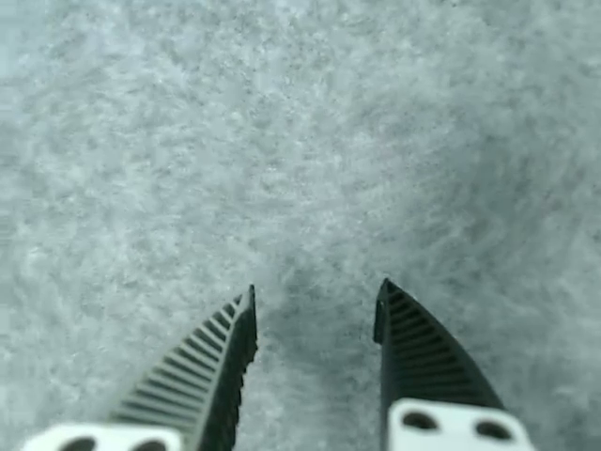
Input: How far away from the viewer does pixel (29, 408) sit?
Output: Judging by eye, pixel (29, 408) is 14.9 cm from the camera.
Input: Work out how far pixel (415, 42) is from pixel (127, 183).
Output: Measured in 3D, the distance from pixel (415, 42) to pixel (127, 183) is 10.3 cm.
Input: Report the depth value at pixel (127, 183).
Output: Pixel (127, 183) is at a depth of 14.0 cm.
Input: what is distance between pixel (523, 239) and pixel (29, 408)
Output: The distance separating pixel (523, 239) and pixel (29, 408) is roughly 17.9 cm.
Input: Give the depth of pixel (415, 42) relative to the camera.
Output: From where the picture was taken, pixel (415, 42) is about 13.5 cm away.
